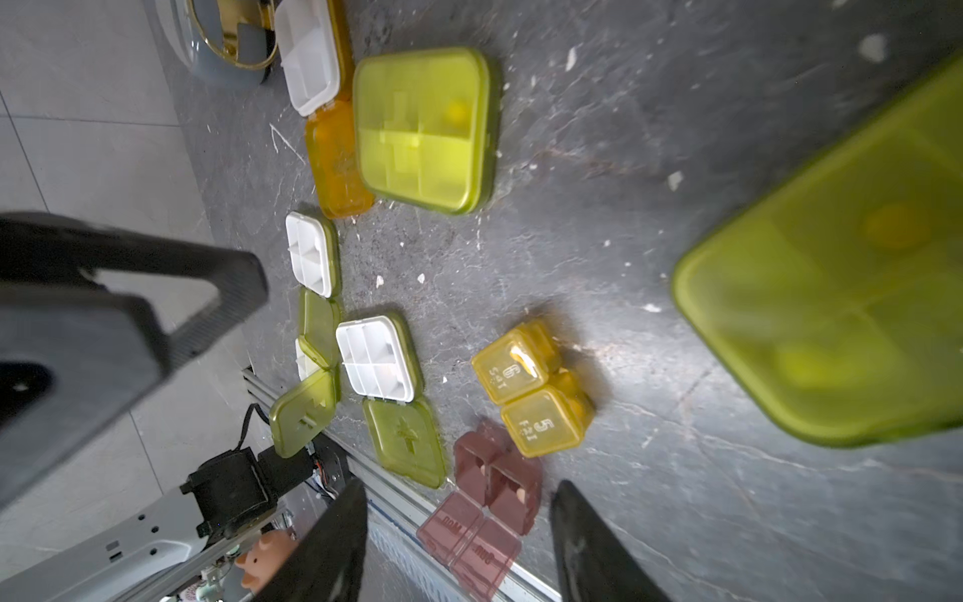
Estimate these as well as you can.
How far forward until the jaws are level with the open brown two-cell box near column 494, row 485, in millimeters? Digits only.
81

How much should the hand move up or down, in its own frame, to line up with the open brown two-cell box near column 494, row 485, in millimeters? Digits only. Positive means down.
105

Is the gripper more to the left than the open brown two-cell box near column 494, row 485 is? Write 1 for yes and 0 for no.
1

